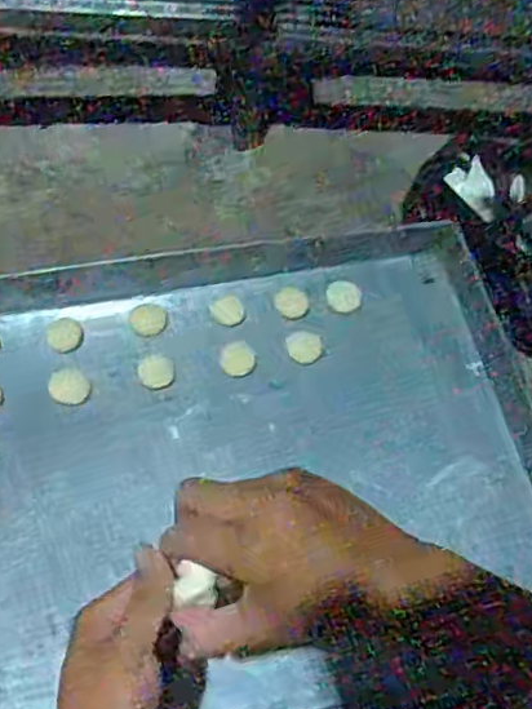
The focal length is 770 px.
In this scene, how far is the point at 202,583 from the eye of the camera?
1.353 ft

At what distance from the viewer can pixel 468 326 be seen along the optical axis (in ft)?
2.369

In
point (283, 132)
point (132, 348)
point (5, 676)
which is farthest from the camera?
point (283, 132)

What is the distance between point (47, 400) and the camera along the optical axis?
692mm

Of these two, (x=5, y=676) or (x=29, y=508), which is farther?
(x=29, y=508)

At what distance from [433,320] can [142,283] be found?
0.285 metres

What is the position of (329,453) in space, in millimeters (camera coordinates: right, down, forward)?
(57, 89, 694)

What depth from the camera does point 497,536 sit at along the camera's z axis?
2.136ft

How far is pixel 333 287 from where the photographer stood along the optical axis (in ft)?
2.477

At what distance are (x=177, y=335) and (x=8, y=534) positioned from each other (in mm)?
237

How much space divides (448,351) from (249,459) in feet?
0.692

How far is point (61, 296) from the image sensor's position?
0.743 m

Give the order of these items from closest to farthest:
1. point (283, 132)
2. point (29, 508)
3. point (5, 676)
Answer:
point (5, 676) < point (29, 508) < point (283, 132)

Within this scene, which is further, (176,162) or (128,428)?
(176,162)

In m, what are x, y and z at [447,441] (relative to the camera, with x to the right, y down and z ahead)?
(0.160, 0.076, 0.681)

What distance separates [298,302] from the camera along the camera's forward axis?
29.61 inches

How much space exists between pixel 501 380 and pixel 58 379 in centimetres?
39.9

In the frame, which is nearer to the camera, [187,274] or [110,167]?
[187,274]

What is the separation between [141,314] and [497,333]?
333mm

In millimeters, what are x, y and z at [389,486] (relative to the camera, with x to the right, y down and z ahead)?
(109, 116, 683)

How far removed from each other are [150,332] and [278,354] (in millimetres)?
124

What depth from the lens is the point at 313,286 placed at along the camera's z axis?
758 millimetres

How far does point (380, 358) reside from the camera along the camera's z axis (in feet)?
2.388
